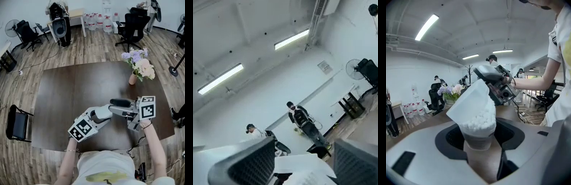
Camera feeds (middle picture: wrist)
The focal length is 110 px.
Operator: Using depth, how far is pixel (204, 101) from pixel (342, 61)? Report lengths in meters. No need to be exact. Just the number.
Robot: 5.1
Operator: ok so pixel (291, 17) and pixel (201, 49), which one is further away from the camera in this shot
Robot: pixel (291, 17)
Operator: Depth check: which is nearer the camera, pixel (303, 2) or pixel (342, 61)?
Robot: pixel (303, 2)
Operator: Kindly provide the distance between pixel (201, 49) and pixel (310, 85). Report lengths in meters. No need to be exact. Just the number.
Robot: 3.3
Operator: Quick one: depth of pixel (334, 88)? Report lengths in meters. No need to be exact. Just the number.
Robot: 4.0
